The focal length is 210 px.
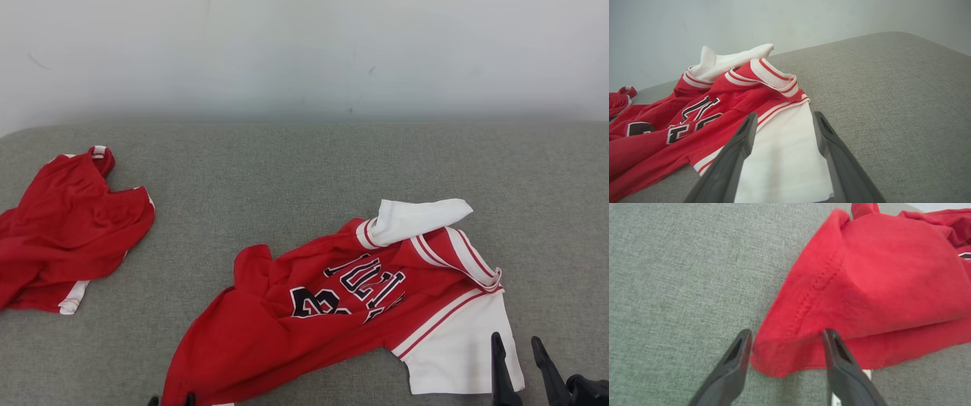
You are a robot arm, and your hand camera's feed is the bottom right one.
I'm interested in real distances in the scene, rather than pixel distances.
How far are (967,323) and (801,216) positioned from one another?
163 millimetres

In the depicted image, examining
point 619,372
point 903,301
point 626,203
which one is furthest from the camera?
point 626,203

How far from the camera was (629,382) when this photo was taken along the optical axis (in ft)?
0.314

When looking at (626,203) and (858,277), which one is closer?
(858,277)

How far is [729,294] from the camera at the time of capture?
12.9 centimetres

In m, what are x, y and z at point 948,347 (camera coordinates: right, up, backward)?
(0.128, -0.035, -0.169)

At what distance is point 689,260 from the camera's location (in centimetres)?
13.2

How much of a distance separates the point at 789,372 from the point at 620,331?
0.092m

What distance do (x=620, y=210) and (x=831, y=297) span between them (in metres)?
0.150

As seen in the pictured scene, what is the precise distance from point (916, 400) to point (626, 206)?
0.238m

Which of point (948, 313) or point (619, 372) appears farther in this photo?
point (948, 313)

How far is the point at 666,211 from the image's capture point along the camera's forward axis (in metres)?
0.147

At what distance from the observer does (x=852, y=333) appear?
0.117 metres

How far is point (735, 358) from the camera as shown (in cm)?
8.7

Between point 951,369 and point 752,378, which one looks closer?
point 752,378

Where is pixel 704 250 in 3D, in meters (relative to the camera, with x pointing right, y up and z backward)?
(-0.058, 0.036, -0.139)

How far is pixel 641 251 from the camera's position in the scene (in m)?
0.125

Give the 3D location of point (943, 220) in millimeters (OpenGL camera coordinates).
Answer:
(162, 89, -224)

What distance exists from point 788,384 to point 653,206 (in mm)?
154

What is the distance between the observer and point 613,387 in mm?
93

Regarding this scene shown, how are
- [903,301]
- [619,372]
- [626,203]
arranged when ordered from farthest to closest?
[626,203]
[903,301]
[619,372]

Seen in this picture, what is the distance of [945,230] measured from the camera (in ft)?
0.703

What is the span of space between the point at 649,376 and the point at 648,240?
86 mm
